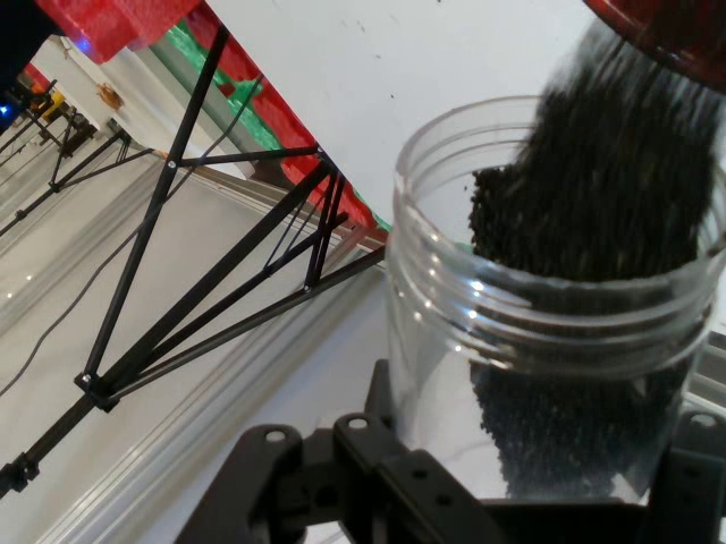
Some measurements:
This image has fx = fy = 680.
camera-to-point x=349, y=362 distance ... 992 millimeters.
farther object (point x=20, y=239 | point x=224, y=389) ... Point x=20, y=239.
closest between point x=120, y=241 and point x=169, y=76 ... Point x=169, y=76.
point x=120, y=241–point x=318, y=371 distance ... 1921 millimeters.
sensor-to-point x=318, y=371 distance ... 1019 millimeters.
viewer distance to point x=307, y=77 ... 649 millimeters.
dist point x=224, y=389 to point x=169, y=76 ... 588 millimeters.
